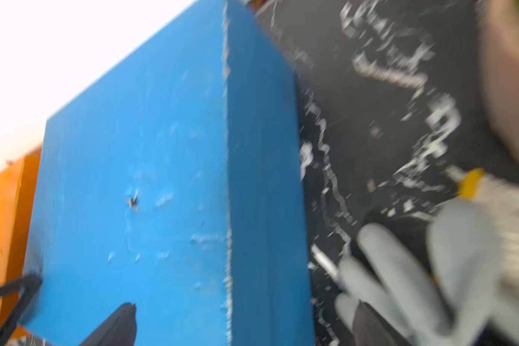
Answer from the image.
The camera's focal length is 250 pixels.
Determine the lateral and vertical displacement of the end effector required to align it with the lid seen at column 148, row 175 in the gripper's frame.
Left: 7.3 cm; up: 0.2 cm
Quick check: fingertips to the lid seen at column 148, row 175, along the approach axis, how far?
10.1 cm
